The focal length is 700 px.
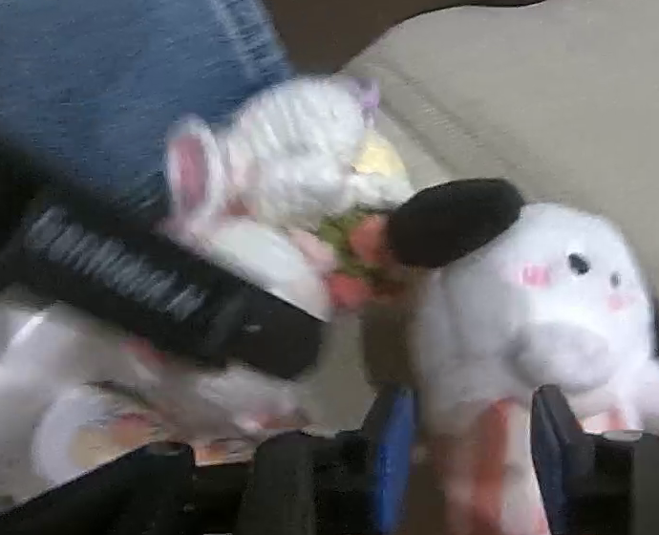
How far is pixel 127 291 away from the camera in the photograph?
14.1cm

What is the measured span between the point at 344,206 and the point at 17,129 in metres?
0.118

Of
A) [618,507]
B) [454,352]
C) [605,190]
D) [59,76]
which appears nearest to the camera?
[618,507]

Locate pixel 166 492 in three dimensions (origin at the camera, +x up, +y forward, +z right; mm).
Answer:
(-27, 83, -21)

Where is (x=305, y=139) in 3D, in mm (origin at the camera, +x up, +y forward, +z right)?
(36, 203, -7)

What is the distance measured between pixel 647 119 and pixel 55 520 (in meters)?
0.284

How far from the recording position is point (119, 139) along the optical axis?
0.246 meters

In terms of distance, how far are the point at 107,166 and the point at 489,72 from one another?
0.564 feet

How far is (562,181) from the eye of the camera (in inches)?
11.00

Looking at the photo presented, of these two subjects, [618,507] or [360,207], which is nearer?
[618,507]

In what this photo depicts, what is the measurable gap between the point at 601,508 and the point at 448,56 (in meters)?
0.264

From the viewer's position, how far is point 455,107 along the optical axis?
0.305 meters

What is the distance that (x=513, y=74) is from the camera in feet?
1.006

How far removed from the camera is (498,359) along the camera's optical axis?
18.0 cm

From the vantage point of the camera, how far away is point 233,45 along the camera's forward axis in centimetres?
26.3

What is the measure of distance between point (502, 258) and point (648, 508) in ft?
0.395

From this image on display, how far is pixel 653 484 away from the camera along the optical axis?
7.7cm

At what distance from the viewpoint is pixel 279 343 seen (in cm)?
16.5

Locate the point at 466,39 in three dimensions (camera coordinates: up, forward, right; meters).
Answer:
(0.107, 0.320, 0.062)

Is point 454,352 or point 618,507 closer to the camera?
point 618,507

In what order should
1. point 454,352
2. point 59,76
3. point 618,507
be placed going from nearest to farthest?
point 618,507, point 454,352, point 59,76

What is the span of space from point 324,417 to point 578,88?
7.05 inches
